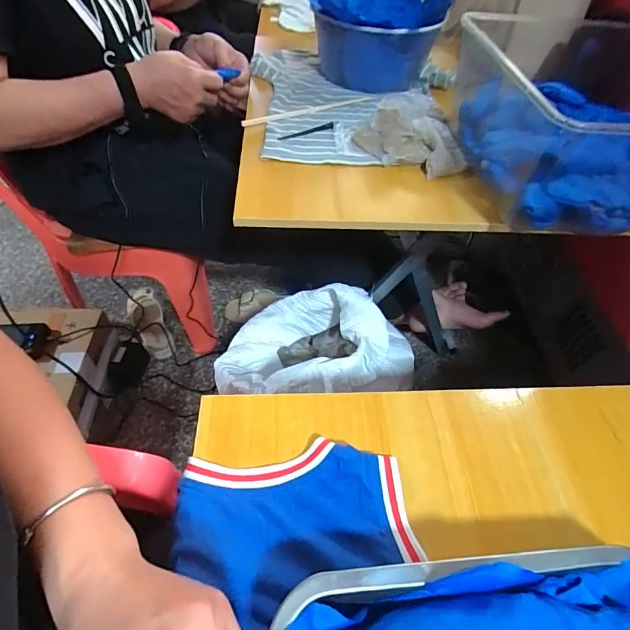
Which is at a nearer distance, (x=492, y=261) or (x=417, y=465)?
(x=417, y=465)

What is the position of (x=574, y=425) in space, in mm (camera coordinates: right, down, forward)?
(247, 106, 375)

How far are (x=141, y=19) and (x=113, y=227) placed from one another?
39.5 centimetres

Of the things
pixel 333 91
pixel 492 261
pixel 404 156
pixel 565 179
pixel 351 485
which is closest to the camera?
pixel 351 485

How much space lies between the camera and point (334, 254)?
0.727m

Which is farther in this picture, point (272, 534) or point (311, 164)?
point (311, 164)

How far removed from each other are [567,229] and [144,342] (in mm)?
879

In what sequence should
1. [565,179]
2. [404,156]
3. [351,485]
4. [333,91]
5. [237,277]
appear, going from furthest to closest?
[237,277] > [333,91] > [404,156] > [565,179] > [351,485]

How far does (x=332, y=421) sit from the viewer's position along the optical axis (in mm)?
348

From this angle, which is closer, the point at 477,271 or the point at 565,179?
the point at 565,179

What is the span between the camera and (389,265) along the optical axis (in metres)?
0.758

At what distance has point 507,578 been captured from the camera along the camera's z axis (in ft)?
0.817

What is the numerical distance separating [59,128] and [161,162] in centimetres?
15.2

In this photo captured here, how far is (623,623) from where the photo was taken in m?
0.248

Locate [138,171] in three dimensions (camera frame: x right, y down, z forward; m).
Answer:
(-0.294, -0.239, 0.655)

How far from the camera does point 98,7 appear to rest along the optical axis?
62.3 cm

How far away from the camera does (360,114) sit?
0.658 meters

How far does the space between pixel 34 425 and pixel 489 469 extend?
35.3 centimetres

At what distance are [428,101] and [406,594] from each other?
0.643 metres

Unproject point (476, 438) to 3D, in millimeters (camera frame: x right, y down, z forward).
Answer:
(148, 113, 359)

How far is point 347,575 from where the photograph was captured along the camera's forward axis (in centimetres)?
23.9

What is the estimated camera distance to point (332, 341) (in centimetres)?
76.7

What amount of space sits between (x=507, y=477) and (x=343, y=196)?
390 millimetres
